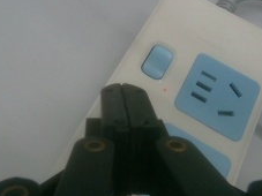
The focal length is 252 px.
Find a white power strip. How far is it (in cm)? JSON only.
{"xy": [201, 66], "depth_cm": 12.5}
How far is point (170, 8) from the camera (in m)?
0.136
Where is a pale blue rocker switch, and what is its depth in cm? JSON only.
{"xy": [158, 61], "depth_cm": 12.4}
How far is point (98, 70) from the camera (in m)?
0.153
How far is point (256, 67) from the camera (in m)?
0.127
